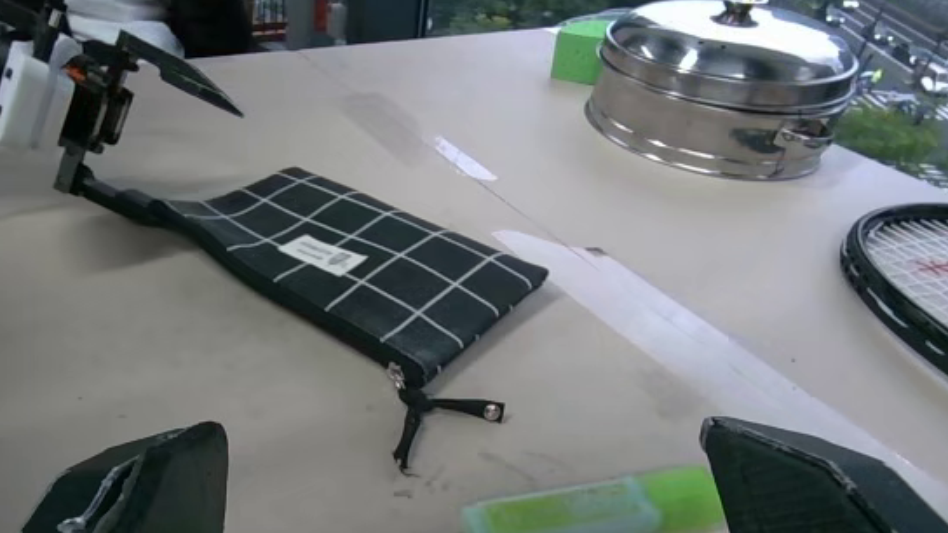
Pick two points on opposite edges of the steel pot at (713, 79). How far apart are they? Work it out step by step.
Physical span ≈ 19.8 cm
Edges: (598, 57), (846, 106)
Span in the image = sqrt((846 - 598)^2 + (106 - 57)^2) = 253 px
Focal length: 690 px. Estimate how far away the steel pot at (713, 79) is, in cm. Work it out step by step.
Distance from the camera = focal length * physical span / span in the image = 690 * 19.8 / 253 = 54.0 cm
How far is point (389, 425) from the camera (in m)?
0.299
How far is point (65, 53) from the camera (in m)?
0.354
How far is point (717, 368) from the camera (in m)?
0.345
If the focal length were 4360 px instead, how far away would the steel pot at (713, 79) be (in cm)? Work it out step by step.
Distance from the camera = focal length * physical span / span in the image = 4360 * 19.8 / 253 = 341.2 cm
